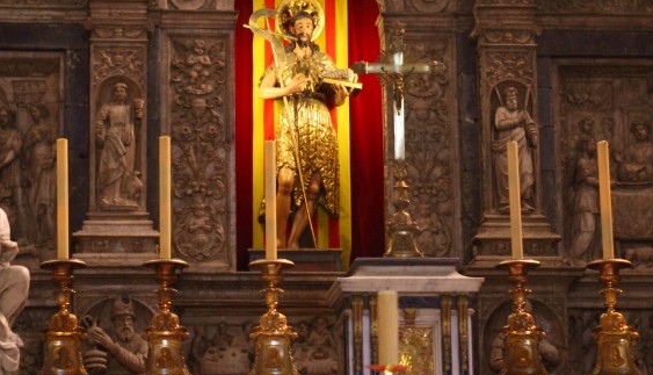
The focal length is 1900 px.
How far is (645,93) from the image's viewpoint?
16054 mm

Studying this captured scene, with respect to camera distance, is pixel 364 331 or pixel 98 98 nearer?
pixel 364 331

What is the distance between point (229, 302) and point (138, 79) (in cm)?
194

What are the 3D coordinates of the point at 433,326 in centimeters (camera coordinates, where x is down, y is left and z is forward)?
(84, -64, 1140)

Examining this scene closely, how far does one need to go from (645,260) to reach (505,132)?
1.59m

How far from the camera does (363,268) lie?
11.6m

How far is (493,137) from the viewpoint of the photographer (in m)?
15.4

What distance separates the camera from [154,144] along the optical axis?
1535cm

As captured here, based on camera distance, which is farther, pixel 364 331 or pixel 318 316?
pixel 318 316

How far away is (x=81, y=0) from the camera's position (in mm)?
15555

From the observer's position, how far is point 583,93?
16.0 m

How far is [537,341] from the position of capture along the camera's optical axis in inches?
491

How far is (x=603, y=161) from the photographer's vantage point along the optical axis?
12524mm

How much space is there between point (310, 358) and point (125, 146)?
224cm

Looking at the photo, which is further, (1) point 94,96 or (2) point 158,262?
(1) point 94,96

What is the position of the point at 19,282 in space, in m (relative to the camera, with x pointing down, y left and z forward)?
(0.58, 1.88, 11.64)

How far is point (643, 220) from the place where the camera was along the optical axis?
15729 mm

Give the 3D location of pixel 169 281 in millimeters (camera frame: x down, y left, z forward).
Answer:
(596, 993, 12049)

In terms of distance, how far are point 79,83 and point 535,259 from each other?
155 inches

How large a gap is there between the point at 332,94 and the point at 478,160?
1.32 metres

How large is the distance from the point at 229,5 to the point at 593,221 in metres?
3.50
